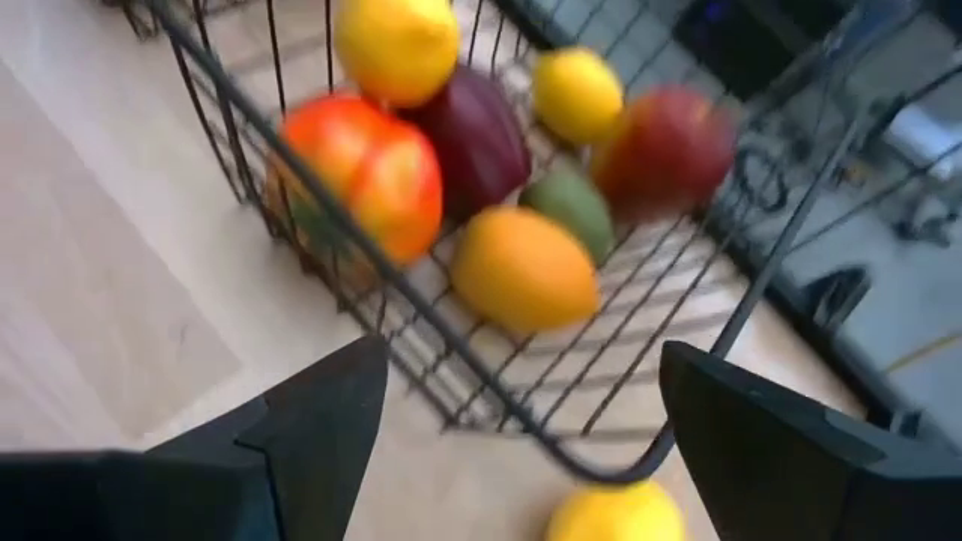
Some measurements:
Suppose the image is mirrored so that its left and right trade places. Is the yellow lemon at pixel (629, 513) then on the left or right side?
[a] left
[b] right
a
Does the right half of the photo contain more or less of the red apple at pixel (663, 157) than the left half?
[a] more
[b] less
a
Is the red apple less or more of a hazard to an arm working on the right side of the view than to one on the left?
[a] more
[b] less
a
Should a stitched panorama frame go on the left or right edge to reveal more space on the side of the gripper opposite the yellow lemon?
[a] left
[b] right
a
